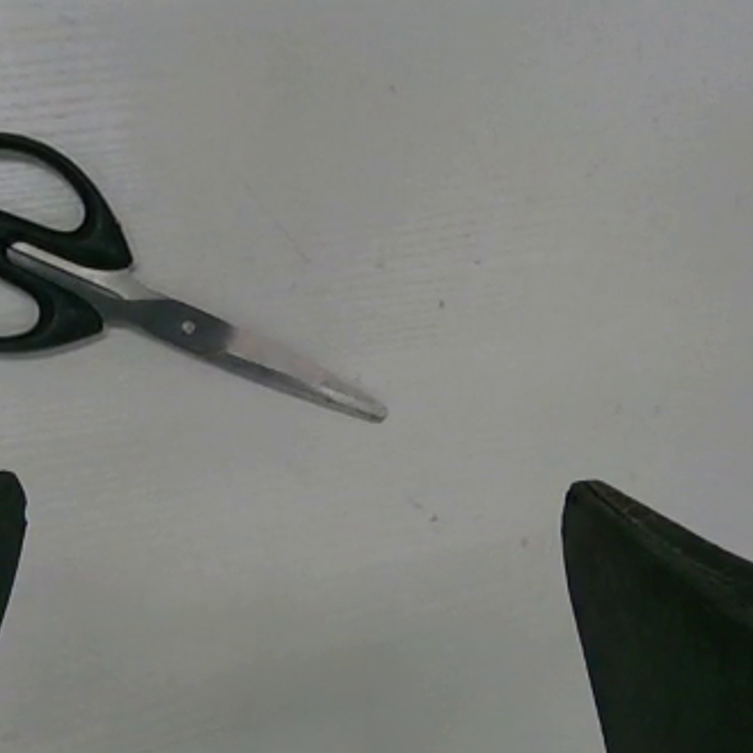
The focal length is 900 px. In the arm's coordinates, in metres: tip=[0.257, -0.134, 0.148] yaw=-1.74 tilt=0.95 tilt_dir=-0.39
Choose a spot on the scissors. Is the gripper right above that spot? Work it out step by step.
Scissors: at (78, 275)
Where the gripper would land: (174, 461)
Error right in the picture: about -0.030 m
Error up in the picture: about 0.057 m
Picture right, in the arm's axes = (cos(yaw), sin(yaw)) = (cos(-1.74), sin(-1.74)) = (-0.168, -0.986)
Picture up, in the arm's axes = (-sin(yaw), cos(yaw)) = (0.986, -0.168)
Move = error right * picture right + error up * picture up = -0.030 * (-0.168, -0.986) + 0.057 * (0.986, -0.168) = (0.061, 0.020) m
Goal = tip + move = (0.257, -0.134) + (0.061, 0.020) = (0.318, -0.114) m
Distance to move = sqrt(0.061^2 + 0.020^2) = 0.064 m
Lined up (within 0.02 m)? 0.064 >= 0.02, so no
